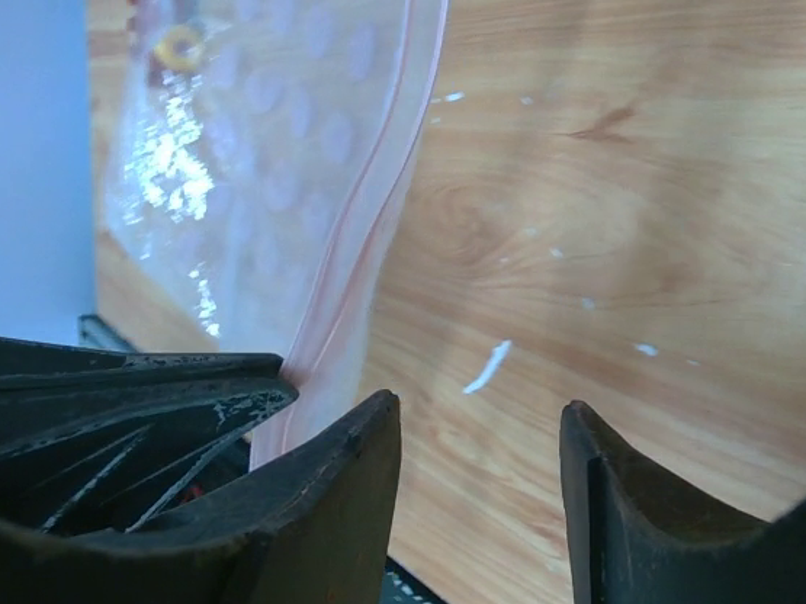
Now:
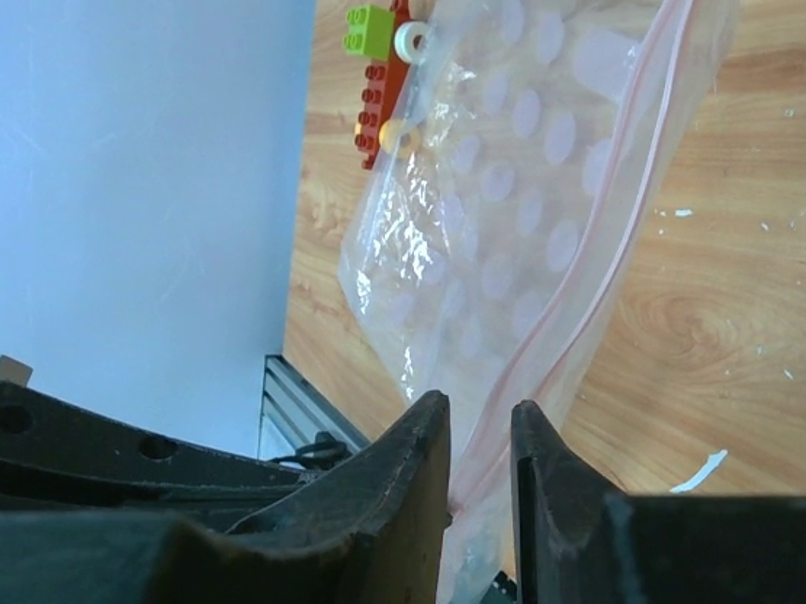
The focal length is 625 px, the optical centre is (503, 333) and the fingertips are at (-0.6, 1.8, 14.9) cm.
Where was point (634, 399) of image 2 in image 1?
[423, 302]
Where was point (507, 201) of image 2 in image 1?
[276, 107]
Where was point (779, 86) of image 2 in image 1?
out of view
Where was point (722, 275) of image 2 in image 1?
[492, 158]
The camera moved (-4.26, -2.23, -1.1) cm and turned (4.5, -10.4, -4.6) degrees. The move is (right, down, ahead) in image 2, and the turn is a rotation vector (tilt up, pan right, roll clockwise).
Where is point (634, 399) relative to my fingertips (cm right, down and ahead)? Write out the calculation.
In image 1: (423, 302)
Lens distortion: small
With the camera's turn undone = (423, 302) rotated by (-4.5, 10.4, 4.6) degrees = (538, 350)
Disparity in x = 538 - 634 = -96 px
Pixels from centre = 538 - 503 = 35 px
Depth = (focal length * move right - pixels from centre * move ahead) / disparity = (625 * (-4.26) - 35 * (-1.1)) / (-96) = (-2662.5 - (-38.5)) / (-96) = -2624 / (-96) = 27.3 cm
Right of the camera = (x - centre x) * depth / focal length = (634 - 503) * 27.3 / 625 = 5.7 cm
Down from the camera = (y - centre y) * depth / focal length = (399 - 333) * 27.3 / 625 = 2.9 cm
From the fingertips = (right, down, depth) - fingertips = (5.7, 2.9, 27.3) - (-0.6, 1.8, 14.9) = (6.3, 1.1, 12.4) cm
Between the fingers? no
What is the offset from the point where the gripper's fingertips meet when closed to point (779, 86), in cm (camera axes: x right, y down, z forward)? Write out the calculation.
In image 1: out of view, so can't triangulate
Depth by eye: about 22.3 cm
Right of the camera = (x - centre x) * depth / focal length = (779 - 503) * 22.3 / 625 = 9.8 cm
Down from the camera = (y - centre y) * depth / focal length = (86 - 333) * 22.3 / 625 = -8.8 cm
From the fingertips = (right, down, depth) - fingertips = (9.8, -8.8, 22.3) - (-0.6, 1.8, 14.9) = (10.4, -10.6, 7.4) cm
Between the fingers? no
